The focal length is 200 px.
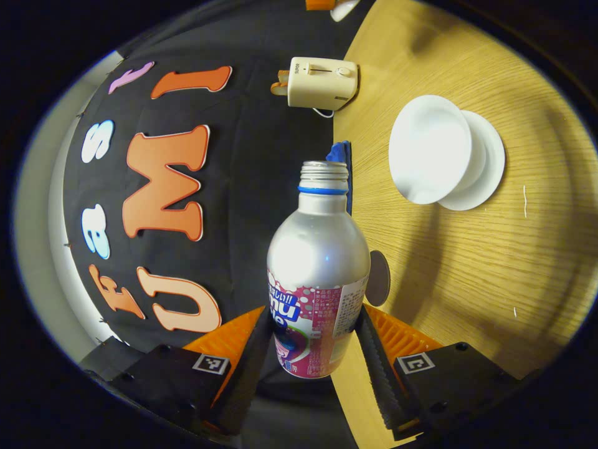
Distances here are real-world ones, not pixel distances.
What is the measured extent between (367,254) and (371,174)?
26.0 cm

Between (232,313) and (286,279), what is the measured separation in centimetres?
60.2

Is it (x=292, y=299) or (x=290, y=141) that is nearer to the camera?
(x=292, y=299)

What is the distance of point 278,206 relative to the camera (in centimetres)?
56.7

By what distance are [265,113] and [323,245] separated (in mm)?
641

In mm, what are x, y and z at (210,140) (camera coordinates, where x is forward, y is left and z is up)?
(520, 273, 294)

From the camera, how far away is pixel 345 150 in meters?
0.424

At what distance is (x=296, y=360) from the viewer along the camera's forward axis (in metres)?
0.112

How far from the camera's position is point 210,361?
0.206 feet

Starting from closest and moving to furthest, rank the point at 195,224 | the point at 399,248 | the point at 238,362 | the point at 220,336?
1. the point at 238,362
2. the point at 220,336
3. the point at 399,248
4. the point at 195,224

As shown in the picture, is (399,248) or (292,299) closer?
(292,299)

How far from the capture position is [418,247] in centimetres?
18.5

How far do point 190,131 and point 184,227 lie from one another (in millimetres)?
343

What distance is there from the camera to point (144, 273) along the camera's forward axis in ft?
1.801

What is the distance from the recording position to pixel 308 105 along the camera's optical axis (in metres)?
0.468

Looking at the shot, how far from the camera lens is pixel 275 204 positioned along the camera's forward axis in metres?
0.566

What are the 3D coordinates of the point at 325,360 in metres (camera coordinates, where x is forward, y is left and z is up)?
(0.110, -0.017, -0.110)
